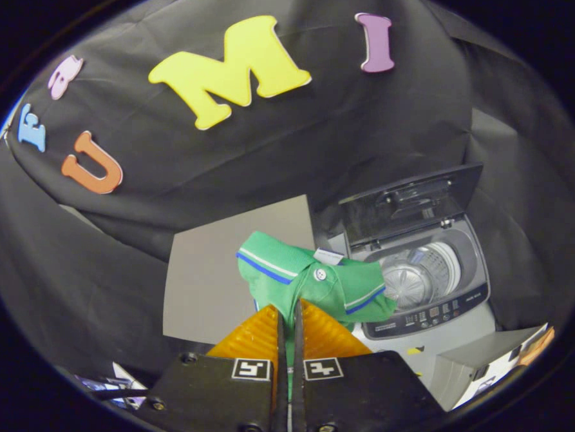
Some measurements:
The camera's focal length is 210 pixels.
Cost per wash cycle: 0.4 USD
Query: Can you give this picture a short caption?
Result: Gripper holding a garment near a small washer
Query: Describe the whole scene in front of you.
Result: My gripper is at a piece of green clothing with striped trim, next to a small top-loading washing machine with its lid open. A plain grey-brown panel lies beside it, and colourful letters are spread on the black cloth behind.
Query: Compute the depth of pixel x=257, y=202 in camera coordinates. Tell me briefly.
Result: About 891 millimetres from the camera.
Query: Between pixel x=360, y=180 and pixel x=257, y=202, how far is it? Tell me briefly.
Result: Around 482 millimetres, point to point.
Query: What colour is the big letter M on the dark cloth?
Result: The letter M is yellow.
Query: So how far is the green polo shirt seen at x=311, y=280 from pixel x=440, y=127? Tell me briefly.
Result: Close to 824 millimetres.
Query: Which one is deeper in the image, the green polo shirt seen at x=311, y=280 or pixel x=134, y=295? Answer in a sentence.
Result: Pixel x=134, y=295 lies farther out.
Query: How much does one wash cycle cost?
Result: 0.4 USD
